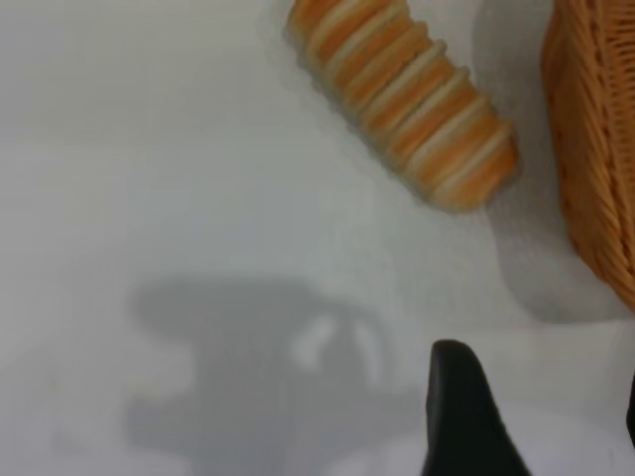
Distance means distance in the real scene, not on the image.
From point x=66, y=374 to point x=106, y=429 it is 3.1 cm.
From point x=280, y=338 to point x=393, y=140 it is 11.1 cm.
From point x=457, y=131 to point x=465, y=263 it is 7.1 cm.
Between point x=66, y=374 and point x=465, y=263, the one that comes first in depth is point x=66, y=374.
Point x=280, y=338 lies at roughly 29.6 cm from the camera.
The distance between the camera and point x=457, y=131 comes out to 29.2 cm.
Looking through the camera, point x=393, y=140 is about 29.5 cm away.
